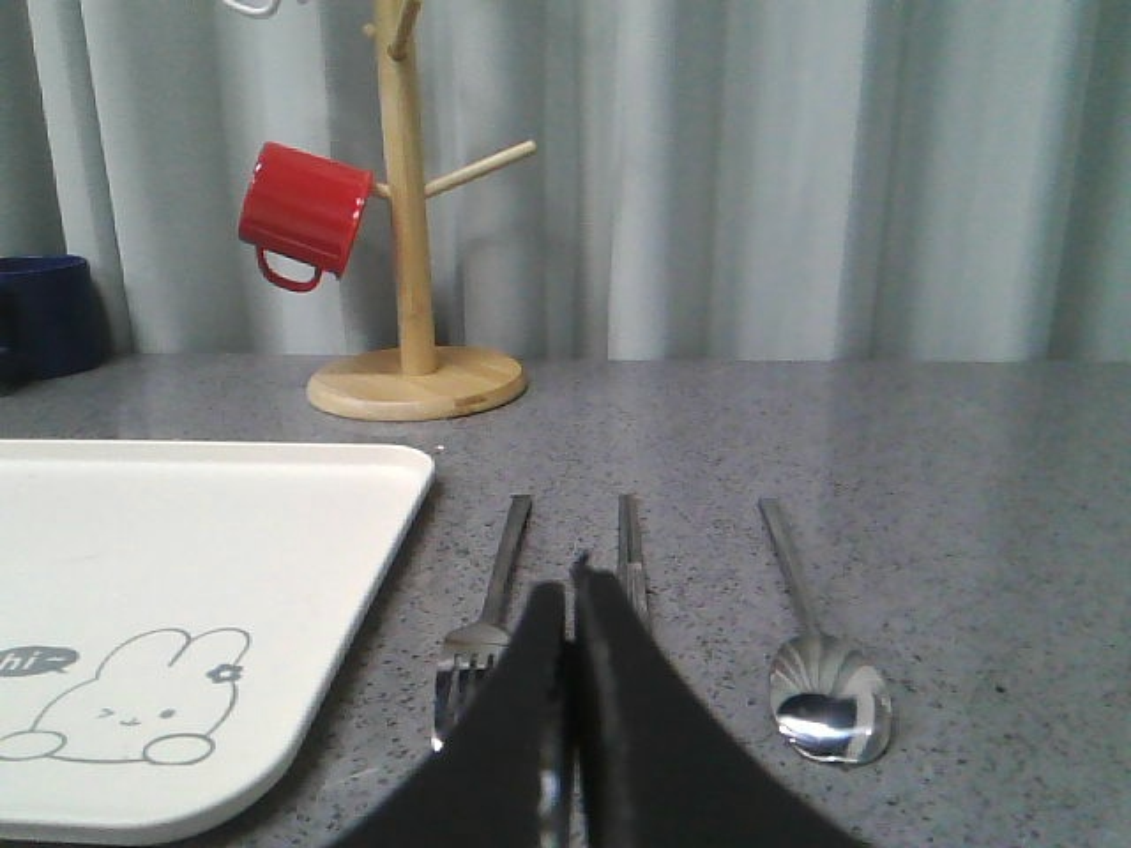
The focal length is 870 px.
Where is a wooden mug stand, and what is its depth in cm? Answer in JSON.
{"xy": [417, 380], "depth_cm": 59.0}
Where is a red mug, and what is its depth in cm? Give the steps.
Location: (304, 202)
Opposite edges: (245, 203), (354, 239)
Apparent size = sqrt((354 - 245)**2 + (239 - 203)**2) = 115 px
True size ~ 6.7 cm
Depth = focal length * true size / apparent size = 870 * 6.7 / 115 = 50.7 cm
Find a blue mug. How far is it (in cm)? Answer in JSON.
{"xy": [53, 318], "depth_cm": 63.7}
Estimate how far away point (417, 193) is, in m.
0.57
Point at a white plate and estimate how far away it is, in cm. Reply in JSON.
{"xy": [189, 583], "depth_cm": 35.6}
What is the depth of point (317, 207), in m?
0.52
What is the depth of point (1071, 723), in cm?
27.4
